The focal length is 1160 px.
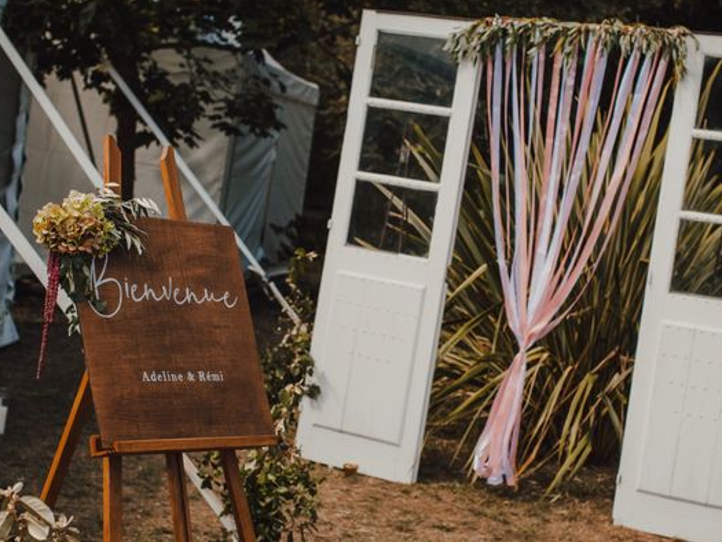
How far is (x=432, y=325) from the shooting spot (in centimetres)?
540

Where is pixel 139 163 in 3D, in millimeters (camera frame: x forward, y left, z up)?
(10752, 2045, 998)

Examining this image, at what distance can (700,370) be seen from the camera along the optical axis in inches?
196

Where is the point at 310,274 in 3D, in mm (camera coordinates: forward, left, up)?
(12466, 545, -37)

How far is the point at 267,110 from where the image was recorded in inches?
334

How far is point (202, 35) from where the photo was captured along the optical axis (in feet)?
26.5

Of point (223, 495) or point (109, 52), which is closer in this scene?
point (223, 495)

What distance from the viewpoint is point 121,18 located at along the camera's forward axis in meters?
7.15

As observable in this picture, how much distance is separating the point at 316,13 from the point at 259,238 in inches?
102

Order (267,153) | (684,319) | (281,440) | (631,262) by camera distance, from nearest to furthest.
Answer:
(281,440), (684,319), (631,262), (267,153)

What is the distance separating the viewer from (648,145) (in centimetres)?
584

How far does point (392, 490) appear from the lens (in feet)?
17.6

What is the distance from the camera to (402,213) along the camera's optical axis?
5.51 metres

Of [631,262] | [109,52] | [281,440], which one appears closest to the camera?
[281,440]

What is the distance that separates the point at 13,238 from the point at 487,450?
2417 millimetres

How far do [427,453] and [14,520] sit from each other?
353cm

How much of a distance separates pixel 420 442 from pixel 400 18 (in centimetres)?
201

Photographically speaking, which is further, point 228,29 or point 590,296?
point 228,29

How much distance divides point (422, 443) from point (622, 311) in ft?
4.10

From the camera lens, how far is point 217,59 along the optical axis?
10.3 meters

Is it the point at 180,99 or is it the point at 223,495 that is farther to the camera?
the point at 180,99

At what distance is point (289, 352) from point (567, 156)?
2.00 metres

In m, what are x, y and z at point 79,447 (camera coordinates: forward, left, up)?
(5.52, 1.33, -0.84)
